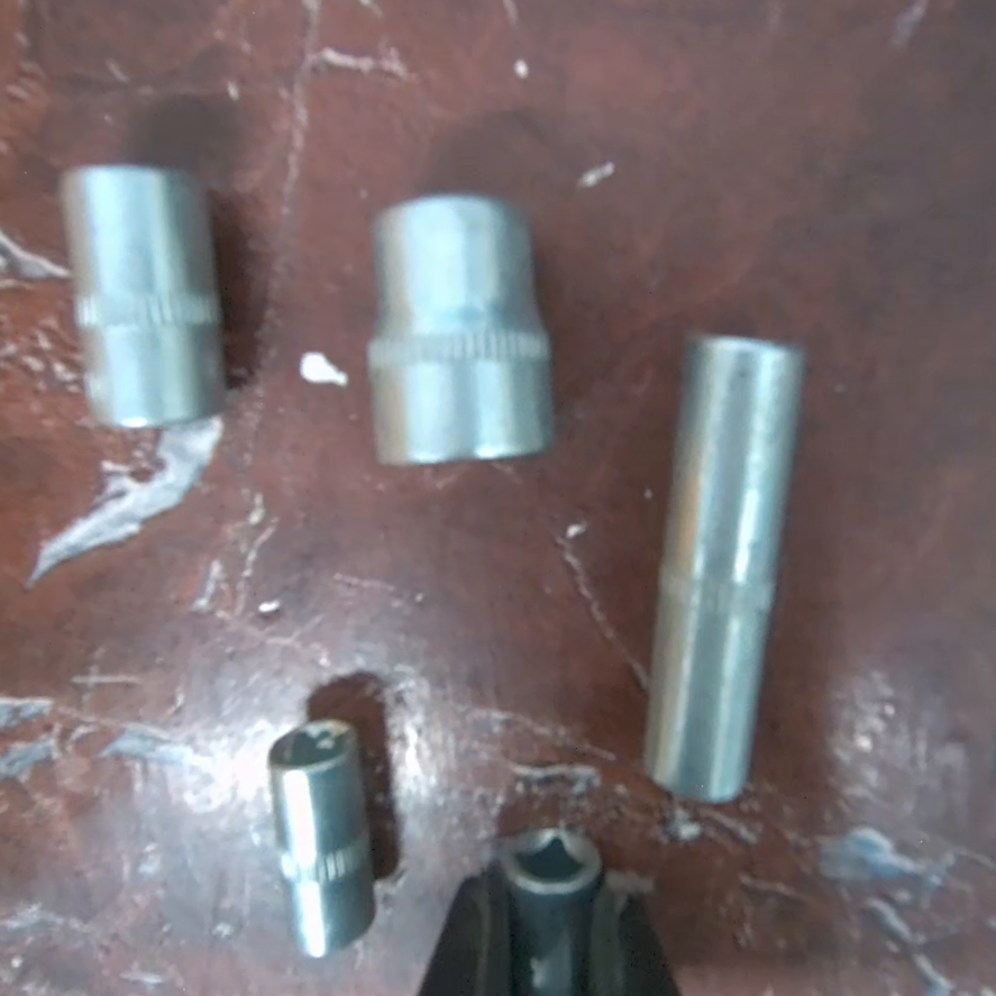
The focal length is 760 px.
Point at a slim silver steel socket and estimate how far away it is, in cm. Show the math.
Pixel: (720, 532)
Edges: (692, 799), (747, 340)
Size in pixels = sqrt((747 - 692)^2 + (799 - 340)^2) = 462 px
Real size: about 4.6 cm
Distance from the camera = focal length * real size / size in pixels = 760 * 4.6 / 462 = 7.6 cm
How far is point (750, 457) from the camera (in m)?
0.08
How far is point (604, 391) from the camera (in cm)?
8.7
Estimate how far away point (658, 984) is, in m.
0.07
